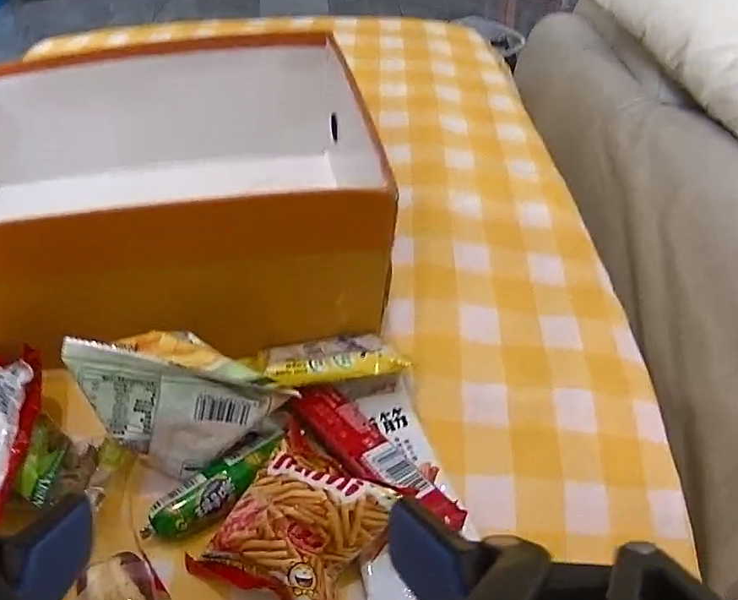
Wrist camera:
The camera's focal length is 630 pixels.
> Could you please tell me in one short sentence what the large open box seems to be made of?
The box seems to be made of cardboard.
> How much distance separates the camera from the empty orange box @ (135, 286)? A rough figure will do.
31 cm.
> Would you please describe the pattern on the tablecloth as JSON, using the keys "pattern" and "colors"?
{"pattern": "checkered", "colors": ["yellow", "white"]}
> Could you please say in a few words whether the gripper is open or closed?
It is open.
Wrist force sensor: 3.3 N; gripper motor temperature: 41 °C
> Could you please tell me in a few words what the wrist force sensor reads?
3.3 N
